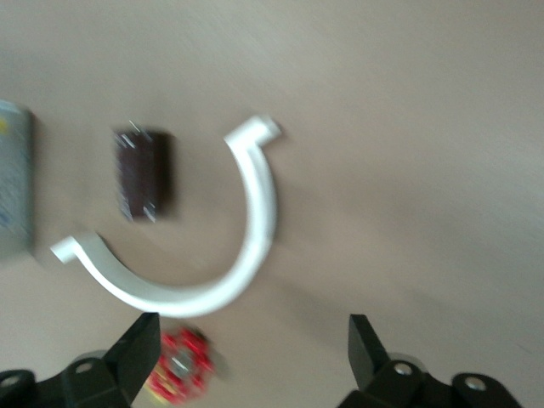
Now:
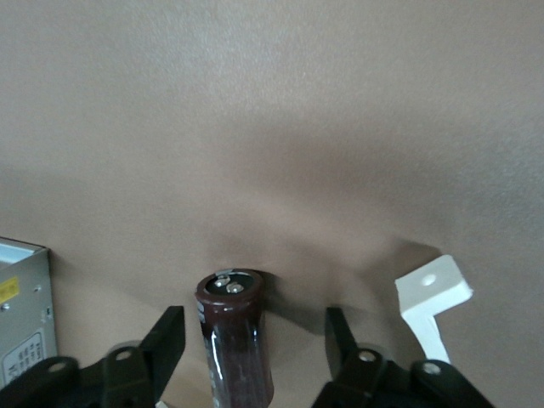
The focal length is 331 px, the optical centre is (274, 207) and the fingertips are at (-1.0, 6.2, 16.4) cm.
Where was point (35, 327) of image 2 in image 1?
[17, 164]
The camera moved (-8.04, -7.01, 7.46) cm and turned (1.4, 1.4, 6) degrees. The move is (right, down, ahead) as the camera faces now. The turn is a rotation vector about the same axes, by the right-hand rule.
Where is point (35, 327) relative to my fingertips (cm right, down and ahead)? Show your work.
Same point in image 1: (17, 164)
Lens distortion: small
With the camera's turn undone = (17, 164) rotated by (-1.4, -1.4, -6) degrees = (2, 199)
Disparity in y = 199 - 327 = -128 px
Pixels from centre = 199 - 207 = -8 px
Depth = (focal length * move down - pixels from centre * move ahead) / disparity = (331 * (-7.01) - (-8) * 7.46) / (-128) = (-2320.31 - (-59.68)) / (-128) = -2260.63 / (-128) = 17.7 cm
Right of the camera ~ -13.0 cm
Down from the camera ~ 6.5 cm
From the fingertips = (right, down, depth) - fingertips = (-13.0, 6.5, 17.7) - (-1.0, 6.2, 16.4) = (-12.0, 0.3, 1.3) cm
Between the fingers? no
